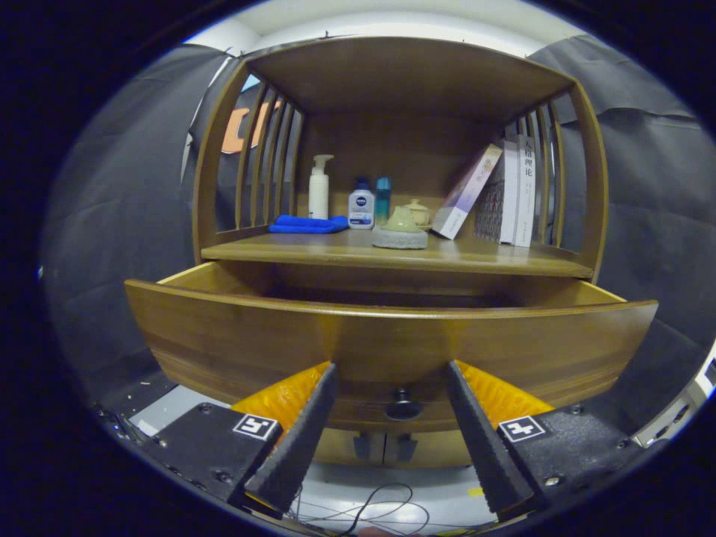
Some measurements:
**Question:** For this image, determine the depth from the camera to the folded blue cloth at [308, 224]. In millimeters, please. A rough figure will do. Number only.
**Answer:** 460

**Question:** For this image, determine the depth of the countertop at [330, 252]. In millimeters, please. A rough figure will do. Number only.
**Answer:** 272

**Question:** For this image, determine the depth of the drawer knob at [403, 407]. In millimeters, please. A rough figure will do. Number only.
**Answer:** 127

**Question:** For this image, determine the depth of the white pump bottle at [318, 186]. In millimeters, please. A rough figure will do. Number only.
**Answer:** 509

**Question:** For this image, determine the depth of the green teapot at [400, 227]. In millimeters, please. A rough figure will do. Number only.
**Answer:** 296

